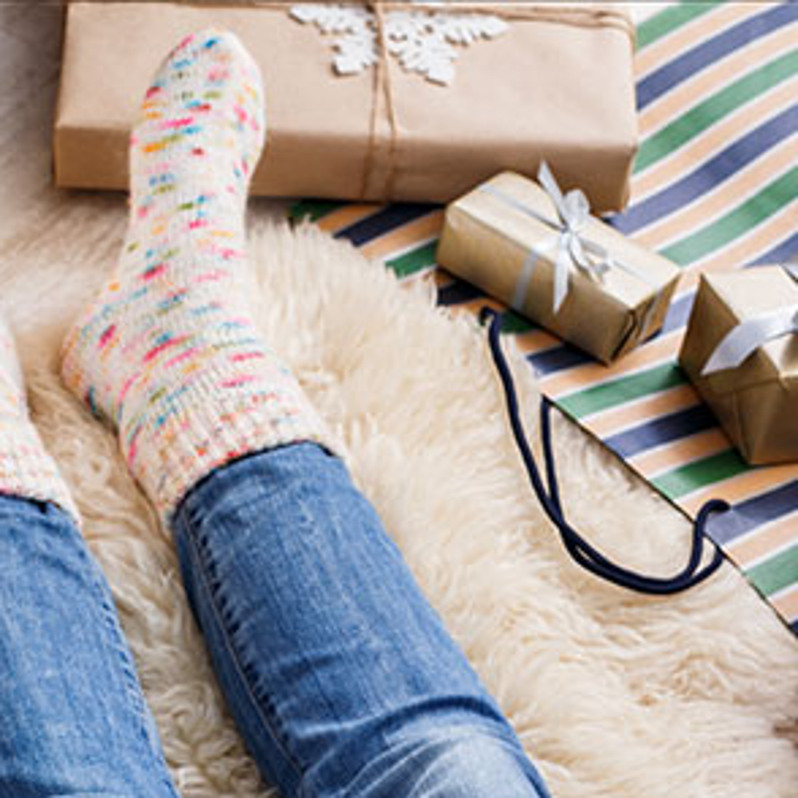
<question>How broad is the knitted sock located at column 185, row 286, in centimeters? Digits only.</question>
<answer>8</answer>
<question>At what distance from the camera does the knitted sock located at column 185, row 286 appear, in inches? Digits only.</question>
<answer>62</answer>
